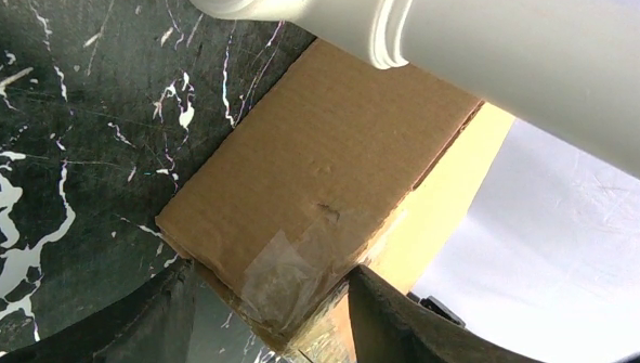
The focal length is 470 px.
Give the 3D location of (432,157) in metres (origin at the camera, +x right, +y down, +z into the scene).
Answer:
(0.035, -0.007, 0.154)

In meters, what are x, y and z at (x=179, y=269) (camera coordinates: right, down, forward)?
(-0.040, 0.025, 0.129)

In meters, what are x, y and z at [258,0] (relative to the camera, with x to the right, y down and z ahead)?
(-0.012, -0.035, 0.093)

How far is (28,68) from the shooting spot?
0.091 m

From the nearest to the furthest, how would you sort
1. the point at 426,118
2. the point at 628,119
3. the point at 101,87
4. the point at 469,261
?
the point at 628,119, the point at 101,87, the point at 426,118, the point at 469,261

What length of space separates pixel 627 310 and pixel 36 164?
0.878 m

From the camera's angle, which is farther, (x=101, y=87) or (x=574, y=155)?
(x=574, y=155)

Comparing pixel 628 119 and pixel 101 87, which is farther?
pixel 101 87

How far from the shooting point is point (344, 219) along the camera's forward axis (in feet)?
0.478

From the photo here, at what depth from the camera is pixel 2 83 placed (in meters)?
0.088

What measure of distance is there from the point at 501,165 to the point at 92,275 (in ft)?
2.436

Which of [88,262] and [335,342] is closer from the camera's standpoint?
[88,262]

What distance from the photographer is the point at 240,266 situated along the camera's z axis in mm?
142

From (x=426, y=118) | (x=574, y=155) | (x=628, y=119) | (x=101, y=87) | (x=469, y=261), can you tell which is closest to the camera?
(x=628, y=119)

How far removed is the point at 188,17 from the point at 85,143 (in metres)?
0.042

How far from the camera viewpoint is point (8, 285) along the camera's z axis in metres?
0.114

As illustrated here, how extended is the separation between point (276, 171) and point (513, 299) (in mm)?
818

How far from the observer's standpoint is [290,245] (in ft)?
0.471

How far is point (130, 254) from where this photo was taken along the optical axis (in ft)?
0.501

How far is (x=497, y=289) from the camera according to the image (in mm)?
866

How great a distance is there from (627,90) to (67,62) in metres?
0.107

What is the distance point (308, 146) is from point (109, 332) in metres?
0.092

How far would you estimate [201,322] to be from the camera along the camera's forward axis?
9.32 inches
